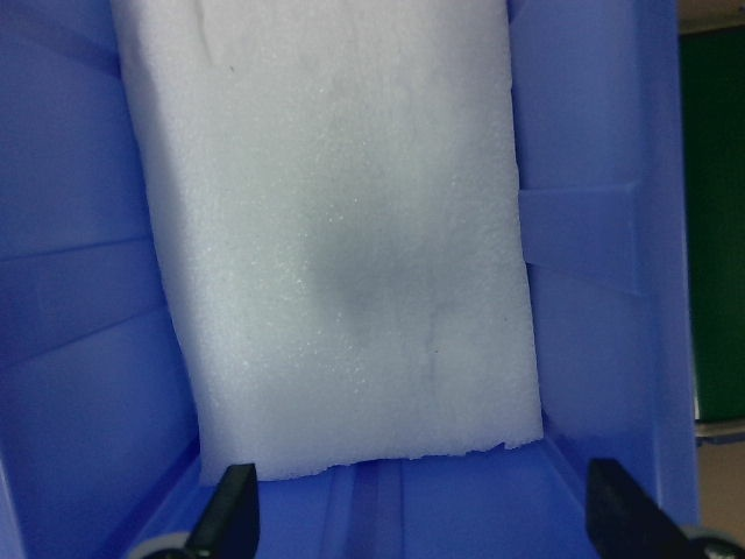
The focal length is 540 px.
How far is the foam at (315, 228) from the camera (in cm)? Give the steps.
Real size ≈ 16.5 cm
Edge pixels: (157, 242), (517, 212)
Apparent size = √((517 − 157)² + (242 − 212)²) = 361 px
Depth = focal length × real size / apparent size = 540 × 16.5 / 361 = 24.7 cm
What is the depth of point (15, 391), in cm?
15.6
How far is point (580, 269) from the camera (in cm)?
18.1
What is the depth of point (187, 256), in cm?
24.9
